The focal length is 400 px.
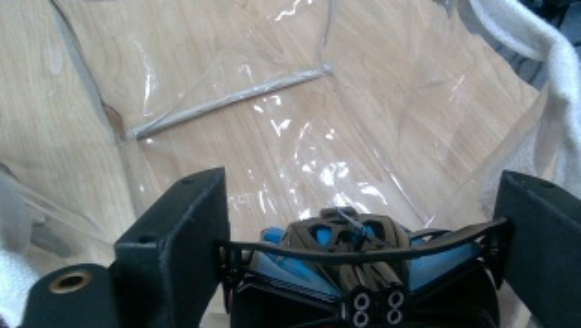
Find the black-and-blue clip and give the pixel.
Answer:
(343, 281)

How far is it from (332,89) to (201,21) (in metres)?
0.175

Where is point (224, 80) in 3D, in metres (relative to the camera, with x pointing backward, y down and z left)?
(-0.393, -0.080, 0.063)

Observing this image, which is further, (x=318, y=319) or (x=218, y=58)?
(x=218, y=58)

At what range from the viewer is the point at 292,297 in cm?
8.4

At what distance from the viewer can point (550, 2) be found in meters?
1.446

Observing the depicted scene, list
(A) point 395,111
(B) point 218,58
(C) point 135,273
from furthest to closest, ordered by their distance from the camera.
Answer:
(B) point 218,58 > (A) point 395,111 > (C) point 135,273

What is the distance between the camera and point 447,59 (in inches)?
15.62

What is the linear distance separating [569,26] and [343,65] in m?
1.559

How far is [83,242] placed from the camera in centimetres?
29.9

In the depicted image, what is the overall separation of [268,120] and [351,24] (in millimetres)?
161

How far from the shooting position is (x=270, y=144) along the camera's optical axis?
1.125 feet

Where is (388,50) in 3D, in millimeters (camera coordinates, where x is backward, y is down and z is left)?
(-409, -116, -101)

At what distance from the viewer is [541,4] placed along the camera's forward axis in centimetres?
148.1

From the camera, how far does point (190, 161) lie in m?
0.337

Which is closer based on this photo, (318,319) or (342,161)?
(318,319)

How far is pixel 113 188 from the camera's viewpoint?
32.5 centimetres

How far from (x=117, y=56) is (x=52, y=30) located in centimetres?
9.2
